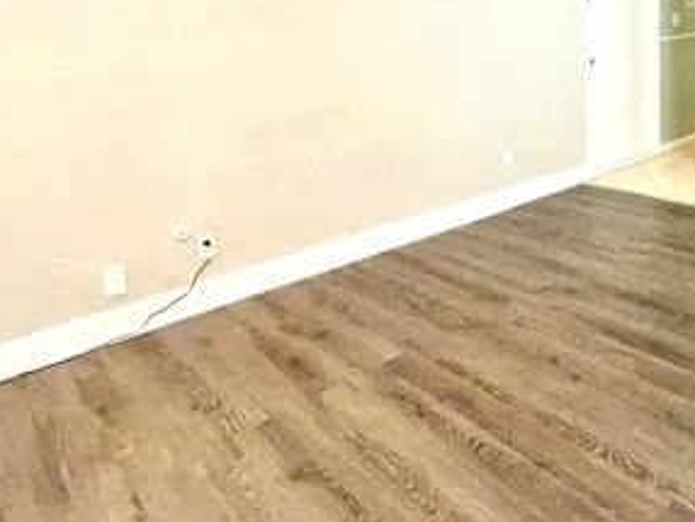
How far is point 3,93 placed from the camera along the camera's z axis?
9.37 feet

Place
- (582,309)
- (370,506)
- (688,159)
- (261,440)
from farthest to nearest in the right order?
1. (688,159)
2. (582,309)
3. (261,440)
4. (370,506)

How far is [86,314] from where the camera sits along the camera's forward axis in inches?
127

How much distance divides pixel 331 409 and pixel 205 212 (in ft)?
4.45

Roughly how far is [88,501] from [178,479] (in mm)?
241

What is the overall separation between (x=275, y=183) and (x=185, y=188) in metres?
0.45

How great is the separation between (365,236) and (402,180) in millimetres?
410

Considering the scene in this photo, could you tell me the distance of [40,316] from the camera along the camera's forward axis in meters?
3.14

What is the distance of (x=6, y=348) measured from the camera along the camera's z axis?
3104mm

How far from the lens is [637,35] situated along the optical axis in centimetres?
488

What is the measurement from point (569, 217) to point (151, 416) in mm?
2678

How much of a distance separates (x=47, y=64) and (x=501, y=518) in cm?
249

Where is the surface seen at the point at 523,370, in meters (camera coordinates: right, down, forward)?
(0.69, 0.41, 2.46)

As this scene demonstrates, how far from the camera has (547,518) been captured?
69.9 inches

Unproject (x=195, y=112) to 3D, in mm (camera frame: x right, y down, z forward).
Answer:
(-691, -737, 3235)

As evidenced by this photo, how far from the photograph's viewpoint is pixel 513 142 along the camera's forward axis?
4333 millimetres

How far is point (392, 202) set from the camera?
3940 mm

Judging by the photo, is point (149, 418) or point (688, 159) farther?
point (688, 159)

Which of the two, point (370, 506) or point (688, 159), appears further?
point (688, 159)

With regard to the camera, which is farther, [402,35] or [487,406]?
[402,35]

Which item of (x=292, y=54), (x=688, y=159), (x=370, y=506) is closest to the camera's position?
(x=370, y=506)

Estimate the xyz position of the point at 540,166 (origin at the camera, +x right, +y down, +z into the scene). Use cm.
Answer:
(144, -71, 452)

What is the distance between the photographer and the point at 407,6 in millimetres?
3647
